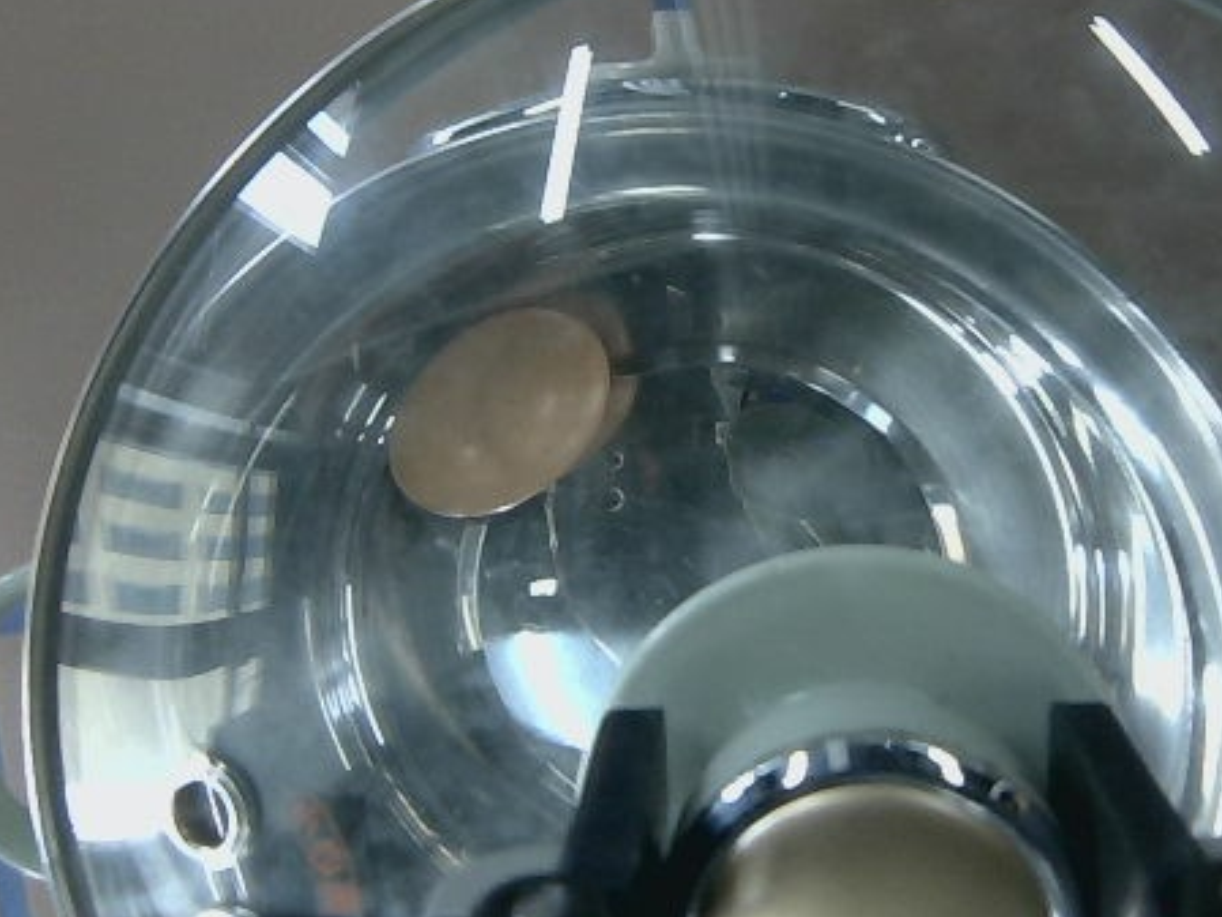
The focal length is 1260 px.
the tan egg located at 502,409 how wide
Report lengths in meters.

0.051 m

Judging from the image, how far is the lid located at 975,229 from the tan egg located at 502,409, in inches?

4.1 in

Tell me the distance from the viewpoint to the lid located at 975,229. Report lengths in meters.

0.242 m

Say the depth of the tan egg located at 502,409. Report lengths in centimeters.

26.4 cm

